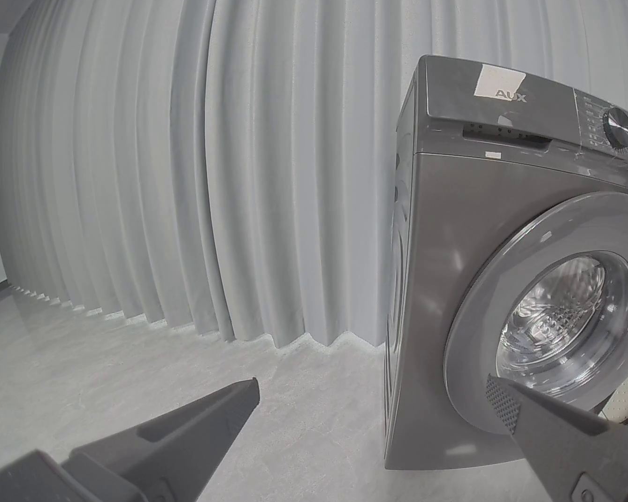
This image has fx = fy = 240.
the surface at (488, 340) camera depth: 27 cm.
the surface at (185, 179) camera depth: 88 cm.
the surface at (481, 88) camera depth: 20 cm.
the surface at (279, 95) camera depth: 76 cm.
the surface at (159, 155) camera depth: 88 cm.
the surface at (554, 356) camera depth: 33 cm.
